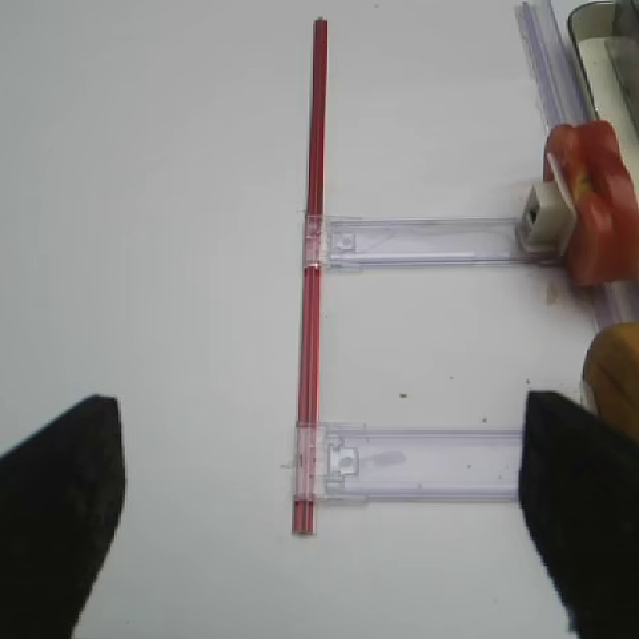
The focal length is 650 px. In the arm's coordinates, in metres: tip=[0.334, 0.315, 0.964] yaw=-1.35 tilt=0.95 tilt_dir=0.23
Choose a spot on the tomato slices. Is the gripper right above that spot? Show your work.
Tomato slices: pixel (595, 214)
Going straight down, the gripper lands at: (326, 602)
Error right in the image ≈ 0.140 m
Error up in the image ≈ 0.168 m
Image right, in the arm's axes = (cos(yaw), sin(yaw)) = (cos(-1.35), sin(-1.35)) = (0.219, -0.976)
Image up, in the arm's axes = (-sin(yaw), cos(yaw)) = (0.976, 0.219)
Move = error right * image right + error up * image up = 0.140 * (0.219, -0.976) + 0.168 * (0.976, 0.219) = (0.195, -0.100) m
New position = tip + move = (0.334, 0.315) + (0.195, -0.100) = (0.529, 0.215) m
Distance to move = sqrt(0.195^2 + (-0.100)^2) = 0.219 m
Lined up (within 0.02 m)? 0.219 >= 0.02, so no
